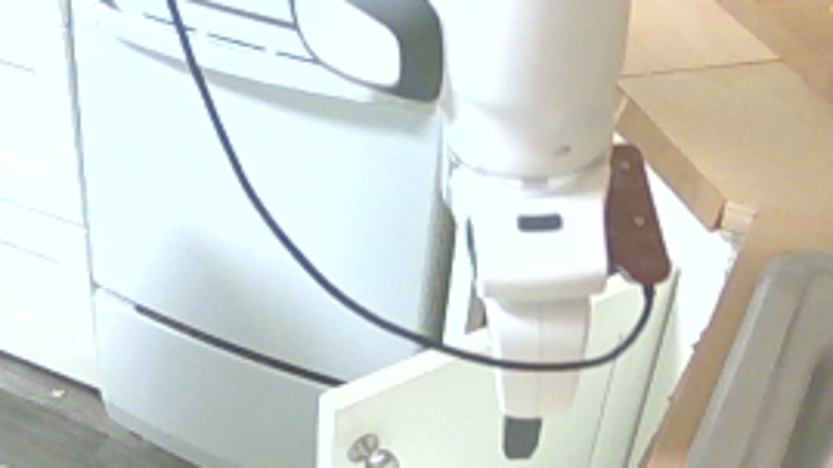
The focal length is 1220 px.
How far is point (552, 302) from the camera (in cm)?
60.2
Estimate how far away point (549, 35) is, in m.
0.536
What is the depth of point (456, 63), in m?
0.575
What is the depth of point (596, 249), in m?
0.591
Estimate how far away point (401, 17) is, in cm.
56.5
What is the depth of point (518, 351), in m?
0.608
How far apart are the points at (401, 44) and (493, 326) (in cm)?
14.5
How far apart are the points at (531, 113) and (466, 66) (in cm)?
3.7
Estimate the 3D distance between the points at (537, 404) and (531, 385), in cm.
1.4
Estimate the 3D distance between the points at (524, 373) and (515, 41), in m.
0.171
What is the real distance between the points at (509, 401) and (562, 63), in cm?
18.0
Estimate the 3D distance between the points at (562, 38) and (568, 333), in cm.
14.8
